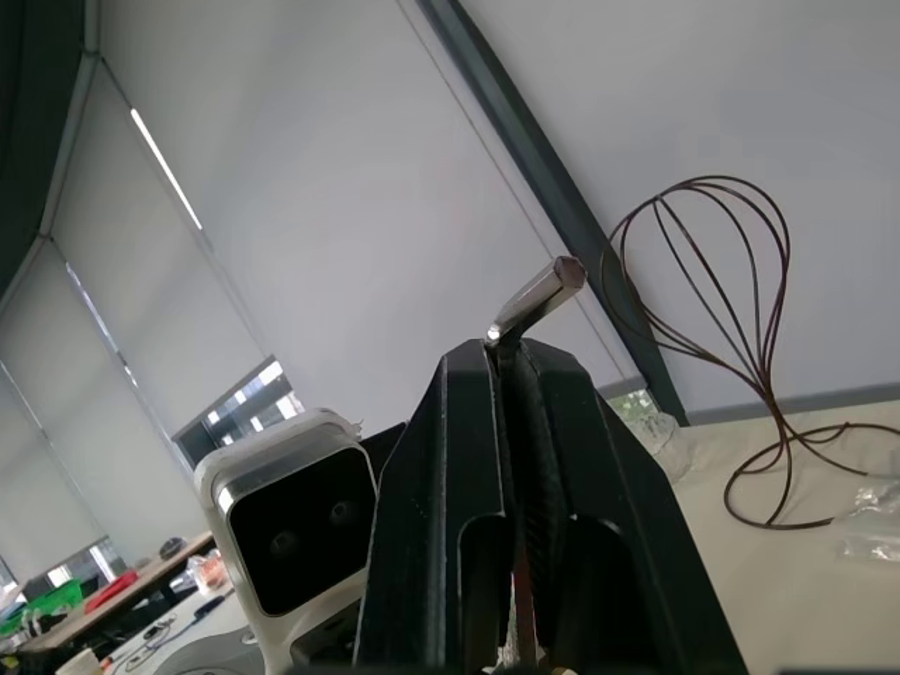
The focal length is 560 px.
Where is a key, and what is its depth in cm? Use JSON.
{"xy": [537, 300], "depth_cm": 8.7}
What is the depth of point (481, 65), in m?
0.937
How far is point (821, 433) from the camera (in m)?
0.527
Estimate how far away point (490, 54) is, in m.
0.945
